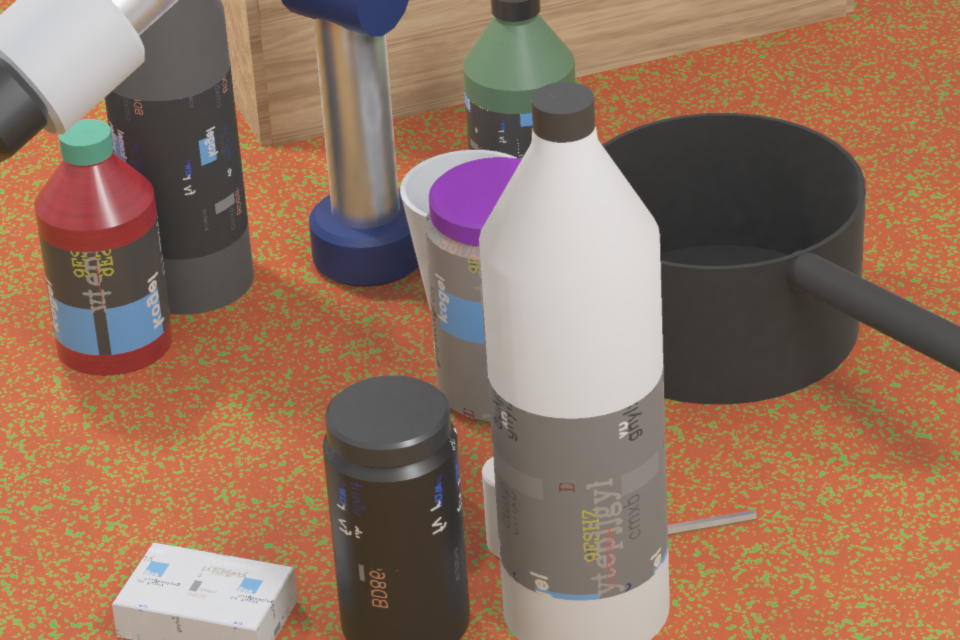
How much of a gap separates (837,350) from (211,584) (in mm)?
404

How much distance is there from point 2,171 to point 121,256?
271mm

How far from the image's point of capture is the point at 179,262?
6.288 feet

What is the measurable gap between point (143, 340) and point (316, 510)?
0.599ft

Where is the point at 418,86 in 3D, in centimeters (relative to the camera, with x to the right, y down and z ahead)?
(-4.1, -15.4, 211.0)

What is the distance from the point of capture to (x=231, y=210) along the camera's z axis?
191.6 centimetres

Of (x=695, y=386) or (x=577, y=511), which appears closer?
(x=577, y=511)

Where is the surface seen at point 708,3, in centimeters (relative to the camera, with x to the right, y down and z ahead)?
(15.4, -21.3, 215.4)

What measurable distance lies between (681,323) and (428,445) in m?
0.265

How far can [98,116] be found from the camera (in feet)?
7.024

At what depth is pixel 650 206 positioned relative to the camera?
6.354 ft

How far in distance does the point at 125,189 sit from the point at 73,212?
3.3cm

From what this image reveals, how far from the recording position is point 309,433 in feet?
6.005

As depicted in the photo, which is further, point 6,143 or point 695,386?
point 695,386

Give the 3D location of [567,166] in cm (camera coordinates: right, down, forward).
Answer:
(4.1, -7.3, 151.5)

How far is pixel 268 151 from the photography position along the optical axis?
2.091 meters

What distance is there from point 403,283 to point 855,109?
1.132ft

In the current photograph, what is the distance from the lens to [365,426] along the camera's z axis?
62.64 inches

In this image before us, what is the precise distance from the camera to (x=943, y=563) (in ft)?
5.584

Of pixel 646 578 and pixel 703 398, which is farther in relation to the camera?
pixel 703 398

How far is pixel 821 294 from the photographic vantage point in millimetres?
1759
